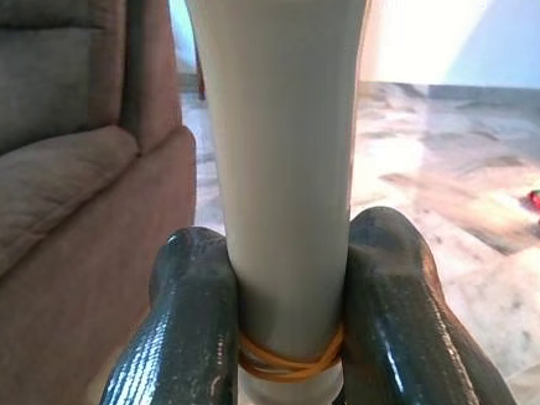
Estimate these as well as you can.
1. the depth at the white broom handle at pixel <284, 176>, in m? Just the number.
0.071
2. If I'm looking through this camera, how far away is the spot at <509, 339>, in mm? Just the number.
1188
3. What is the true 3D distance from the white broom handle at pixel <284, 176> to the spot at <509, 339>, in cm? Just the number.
128.9
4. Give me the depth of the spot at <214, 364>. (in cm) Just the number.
6.1
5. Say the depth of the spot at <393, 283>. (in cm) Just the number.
7.5
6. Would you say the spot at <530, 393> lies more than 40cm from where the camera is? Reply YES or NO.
YES
